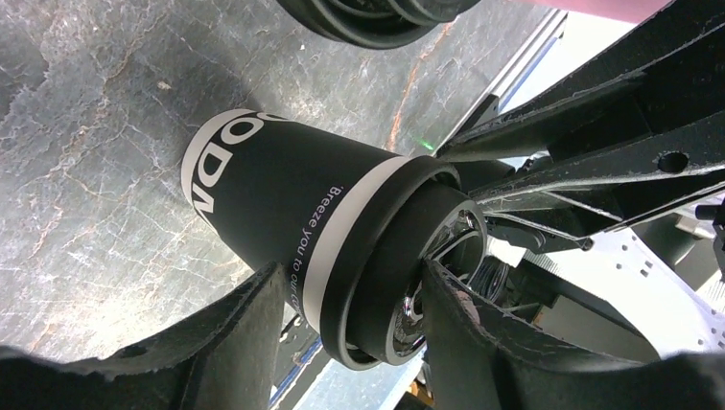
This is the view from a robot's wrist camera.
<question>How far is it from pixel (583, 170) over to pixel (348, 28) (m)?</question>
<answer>My estimate is 0.12 m.</answer>
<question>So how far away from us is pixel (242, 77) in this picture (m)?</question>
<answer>0.20 m, roughly.</answer>
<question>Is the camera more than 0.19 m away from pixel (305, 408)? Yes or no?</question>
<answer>Yes</answer>
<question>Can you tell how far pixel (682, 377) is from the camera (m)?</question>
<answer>Estimated at 0.03 m.</answer>
